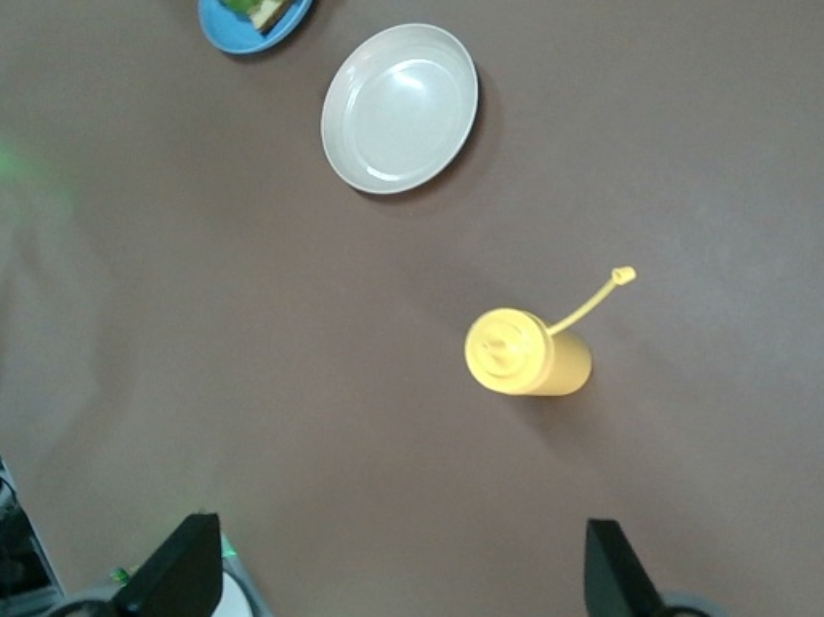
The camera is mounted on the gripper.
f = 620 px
[request] How far do I need to slide sideways to line up with the mustard bottle at x=528, y=354 (m)?
[reply] right by 0.07
[request] Compute the distance along the gripper's forward axis from the finger tips to the mustard bottle at x=528, y=354. Report lengths in m.
[reply] 0.28
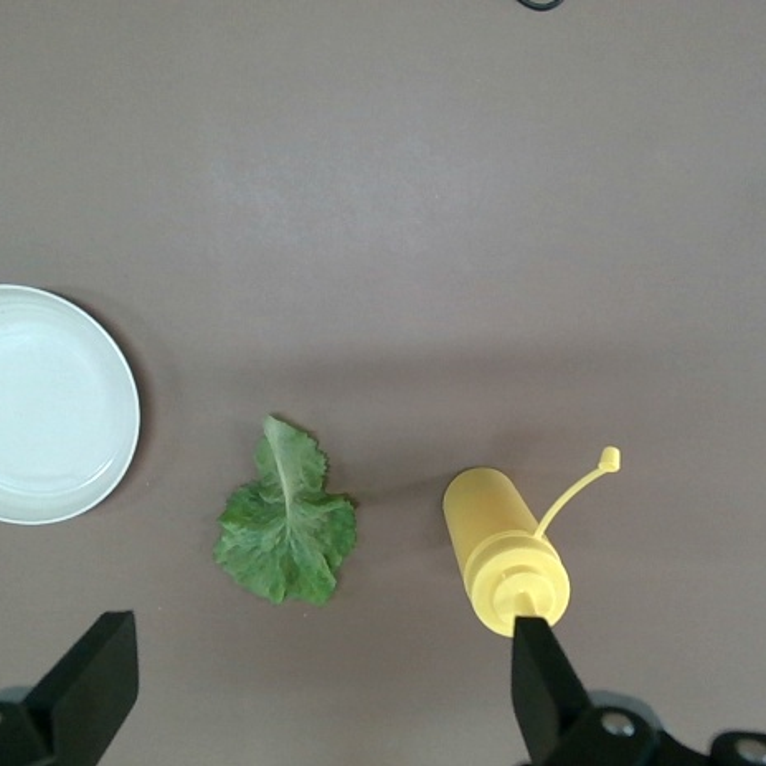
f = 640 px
[request] How far do I need to slide sideways to line up with the lettuce leaf (m)?
[reply] left by 0.06
[request] Compute the distance along the gripper's forward axis from the finger tips to the yellow squeeze bottle. Report lengths in m.
[reply] 0.22
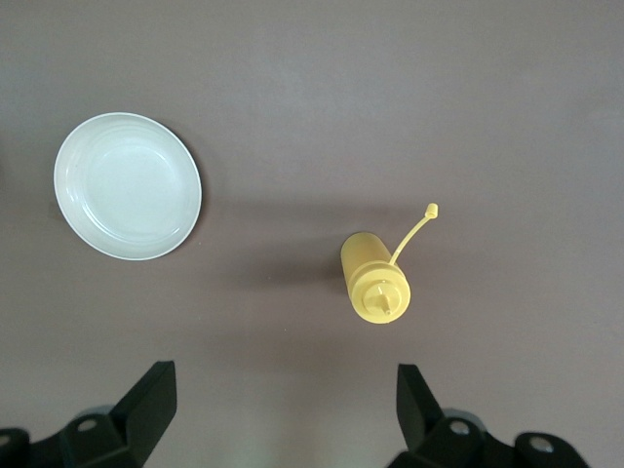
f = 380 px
[request] How far do I need to slide sideways to line up with the bottle at x=375, y=283 (m)?
[reply] right by 0.07
[request] Compute the distance along the gripper's forward axis from the finger tips to the bottle at x=375, y=283. Report lengths in m.
[reply] 0.22
